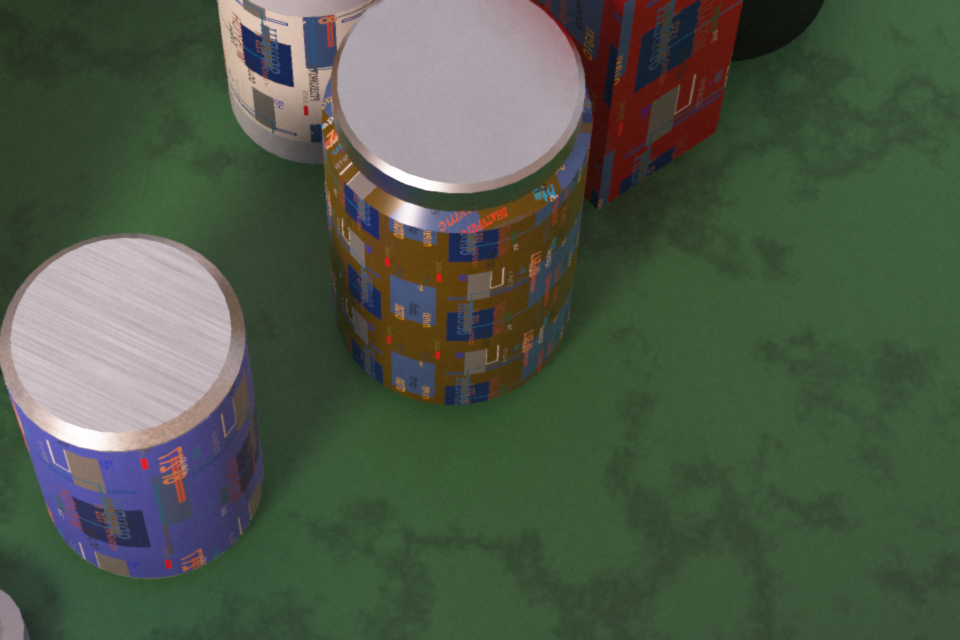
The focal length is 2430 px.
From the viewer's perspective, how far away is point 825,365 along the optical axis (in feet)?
2.81

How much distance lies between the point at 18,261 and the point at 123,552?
133 mm

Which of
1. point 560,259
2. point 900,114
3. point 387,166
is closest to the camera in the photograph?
point 387,166

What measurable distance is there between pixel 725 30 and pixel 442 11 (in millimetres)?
130

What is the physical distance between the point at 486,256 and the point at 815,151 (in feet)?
0.65

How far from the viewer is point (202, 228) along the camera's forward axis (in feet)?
2.87

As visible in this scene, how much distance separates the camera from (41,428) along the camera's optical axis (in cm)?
72.0

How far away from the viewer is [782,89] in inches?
35.77

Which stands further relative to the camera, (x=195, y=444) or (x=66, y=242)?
(x=66, y=242)

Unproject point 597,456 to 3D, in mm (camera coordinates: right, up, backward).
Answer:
(40, -47, -837)

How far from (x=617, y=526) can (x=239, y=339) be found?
6.42 inches

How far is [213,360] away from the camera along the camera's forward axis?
72.8cm

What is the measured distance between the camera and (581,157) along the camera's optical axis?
2.444ft

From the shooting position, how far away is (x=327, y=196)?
0.78 m

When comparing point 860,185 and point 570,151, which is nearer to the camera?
point 570,151

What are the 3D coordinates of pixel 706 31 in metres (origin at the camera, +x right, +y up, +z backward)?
(0.077, 0.098, -0.824)

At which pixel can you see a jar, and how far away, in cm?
(454, 193), 71.8 cm

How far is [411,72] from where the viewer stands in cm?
73.5
